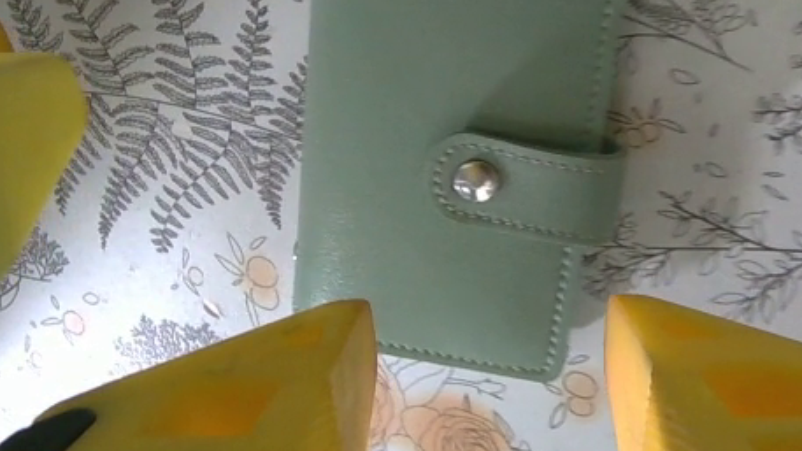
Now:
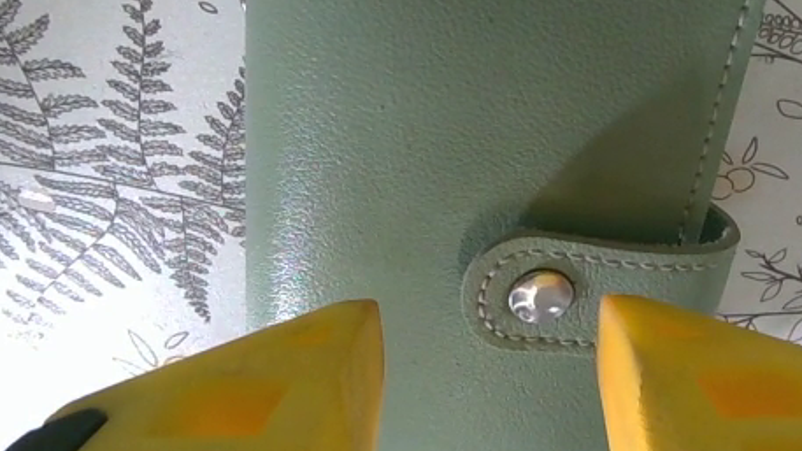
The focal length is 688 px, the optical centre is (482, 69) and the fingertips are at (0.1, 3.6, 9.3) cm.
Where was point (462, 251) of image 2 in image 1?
[428, 145]
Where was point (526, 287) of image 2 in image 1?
[466, 172]
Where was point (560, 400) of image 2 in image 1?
[495, 272]
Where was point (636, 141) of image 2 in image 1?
[544, 76]
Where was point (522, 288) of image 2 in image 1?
[463, 173]
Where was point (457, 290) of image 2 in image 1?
[423, 172]
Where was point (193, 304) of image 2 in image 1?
[271, 214]
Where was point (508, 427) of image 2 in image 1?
[462, 293]
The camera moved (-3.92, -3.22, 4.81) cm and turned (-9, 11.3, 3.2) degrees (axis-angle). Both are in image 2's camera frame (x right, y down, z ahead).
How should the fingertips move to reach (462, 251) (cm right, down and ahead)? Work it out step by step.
Match in image 1: (428, 145)
Lens distortion: small
Without the rotation = (428, 145) rotated by (9, -11.3, -3.2) degrees = (289, 44)
Parallax in y = 44 - 251 = -207 px
Pixels from centre = 44 - 69 = -25 px
Depth = (focal length * move down - pixels from centre * move ahead) / parallax = (688 * (-3.22) - (-25) * 4.81) / (-207) = (-2215.36 - (-120.25)) / (-207) = -2095.11 / (-207) = 10.1 cm
Right of the camera = (x - centre x) * depth / focal length = (462 - 482) * 10.1 / 688 = -0.3 cm
Down from the camera = (y - centre y) * depth / focal length = (251 - 69) * 10.1 / 688 = 2.7 cm
From the fingertips = (right, down, depth) - fingertips = (-0.3, 2.7, 10.1) - (0.1, 3.6, 9.3) = (-0.4, -0.9, 0.8) cm
Between the fingers? maybe
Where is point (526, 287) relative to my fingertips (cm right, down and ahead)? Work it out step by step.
Match in image 1: (466, 172)
Lens distortion: small
Without the rotation = (466, 172) rotated by (9, -11.3, -3.2) degrees = (331, 69)
Parallax in y = 69 - 287 = -218 px
Pixels from centre = 69 - 69 = 0 px
Depth = (focal length * move down - pixels from centre * move ahead) / parallax = (688 * (-3.22) - 0 * 4.81) / (-218) = (-2215.36 - 0) / (-218) = -2215.36 / (-218) = 10.2 cm
Right of the camera = (x - centre x) * depth / focal length = (526 - 482) * 10.2 / 688 = 0.7 cm
Down from the camera = (y - centre y) * depth / focal length = (287 - 69) * 10.2 / 688 = 3.2 cm
From the fingertips = (right, down, depth) - fingertips = (0.7, 3.2, 10.2) - (0.1, 3.6, 9.3) = (0.6, -0.4, 0.9) cm
Between the fingers? maybe
